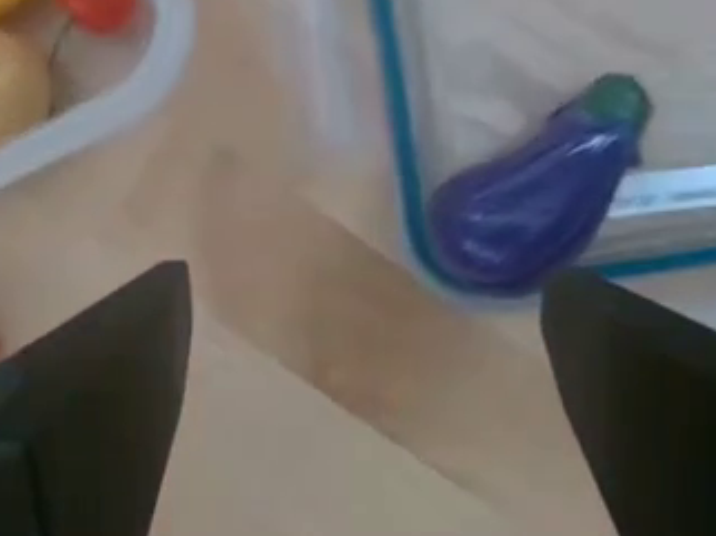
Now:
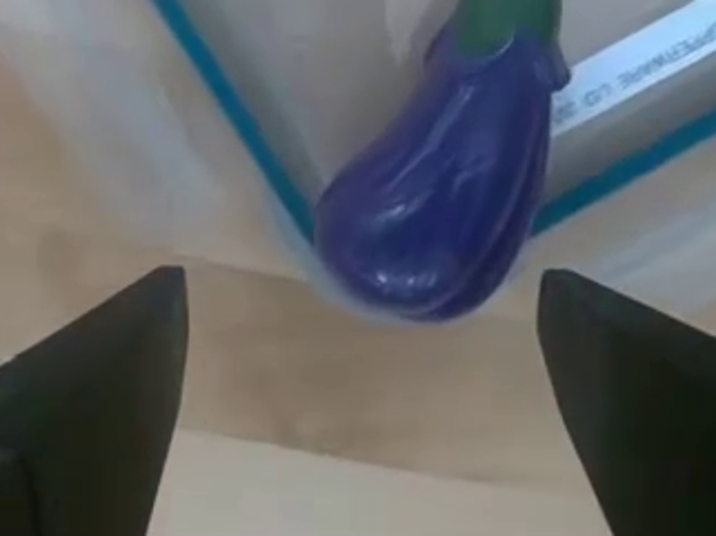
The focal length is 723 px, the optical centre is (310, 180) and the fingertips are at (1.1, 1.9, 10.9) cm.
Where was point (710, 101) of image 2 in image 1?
out of view
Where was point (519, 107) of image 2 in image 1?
[597, 175]
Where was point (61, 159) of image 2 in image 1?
[261, 102]
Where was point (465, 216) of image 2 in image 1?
[533, 232]
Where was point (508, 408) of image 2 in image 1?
[495, 422]
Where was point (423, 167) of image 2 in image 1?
[522, 184]
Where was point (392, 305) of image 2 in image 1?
[466, 270]
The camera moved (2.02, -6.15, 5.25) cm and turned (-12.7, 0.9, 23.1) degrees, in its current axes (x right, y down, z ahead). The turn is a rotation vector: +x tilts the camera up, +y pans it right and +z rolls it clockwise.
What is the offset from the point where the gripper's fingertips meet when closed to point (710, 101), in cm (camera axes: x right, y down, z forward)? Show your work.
In image 1: out of view, so can't triangulate
Estimated depth ≈ 16.0 cm
Right of the camera = (x − centre x) × depth ÷ focal length = (710 − 310) × 16.0 ÷ 723 = 8.9 cm
Down from the camera = (y − centre y) × depth ÷ focal length = (101 − 180) × 16.0 ÷ 723 = -1.7 cm
Offset = (right, down, depth) − fingertips = (8.9, -1.7, 16.0) − (1.1, 1.9, 10.9) = (7.8, -3.6, 5.1) cm
Is that point where the fingertips would close? no
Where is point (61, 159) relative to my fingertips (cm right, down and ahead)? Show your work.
In image 1: (261, 102)
Lens distortion: small
Without the rotation = (261, 102) rotated by (12.7, -0.9, -23.1) degrees = (186, -33)
Parallax in y = -33 − 159 = -192 px
Pixels from centre = -33 − 180 = -213 px
Depth = (focal length × move down − pixels from centre × move ahead) ÷ parallax = (723 × (-6.15) − (-213) × 5.25) ÷ (-192) = (-4446.45 − (-1118.25)) ÷ (-192) = -3328.2 ÷ (-192) = 17.3 cm
Right of the camera = (x − centre x) × depth ÷ focal length = (61 − 310) × 17.3 ÷ 723 = -6.0 cm
Down from the camera = (y − centre y) × depth ÷ focal length = (159 − 180) × 17.3 ÷ 723 = -0.5 cm
Offset = (right, down, depth) − fingertips = (-6.0, -0.5, 17.3) − (1.1, 1.9, 10.9) = (-7.1, -2.4, 6.4) cm
Is that point where the fingertips would close? no
